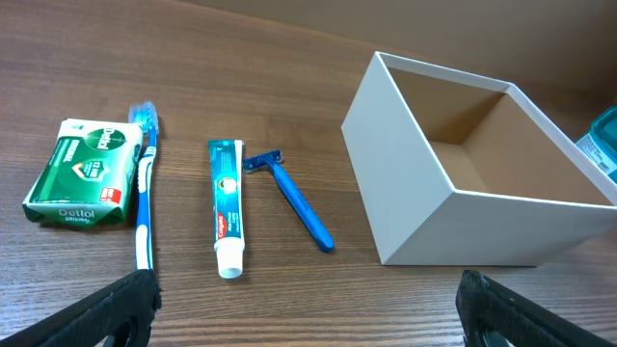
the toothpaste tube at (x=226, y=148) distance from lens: 29.0 cm
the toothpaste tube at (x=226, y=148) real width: 2.1 cm
